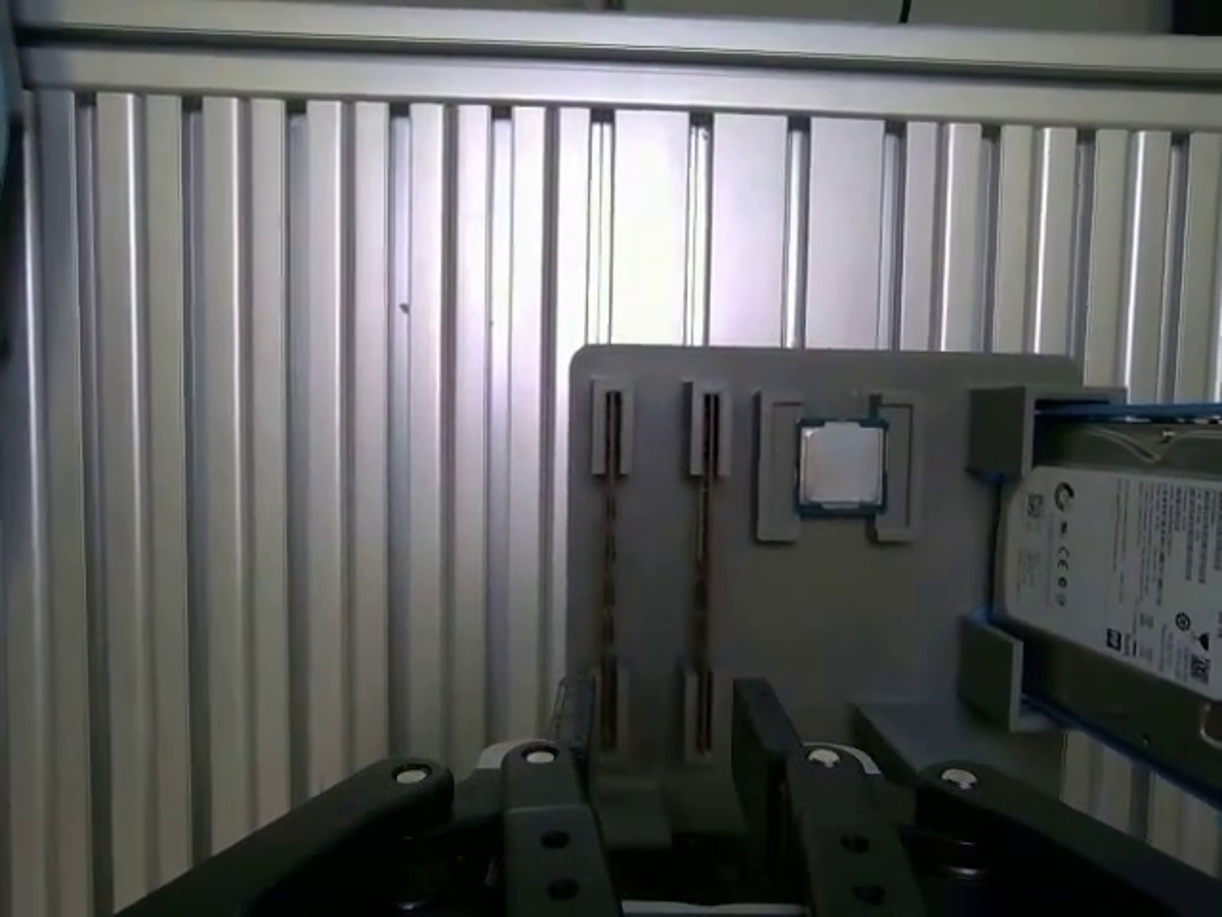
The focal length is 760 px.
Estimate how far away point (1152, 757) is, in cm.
22.1
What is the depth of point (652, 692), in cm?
30.1
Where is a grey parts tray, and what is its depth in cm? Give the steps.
Location: (837, 610)
Edges: (569, 558), (989, 566)
Apparent size = sqrt((989 - 569)^2 + (566 - 558)^2) = 420 px
True size ≈ 17.0 cm
Depth = focal length * true size / apparent size = 760 * 17.0 / 420 = 30.8 cm
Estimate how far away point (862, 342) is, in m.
0.302
